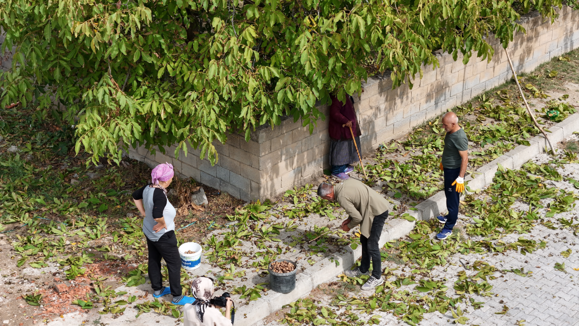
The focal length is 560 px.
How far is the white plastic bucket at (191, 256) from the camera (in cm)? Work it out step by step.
Edge pixels: (190, 242), (190, 270)
Physical span ≈ 35.4 cm
Span in pixels = 270 - 242 = 28 px
Depth = focal length * physical span / span in pixels = 560 * 35.4 / 28 = 708.0 cm
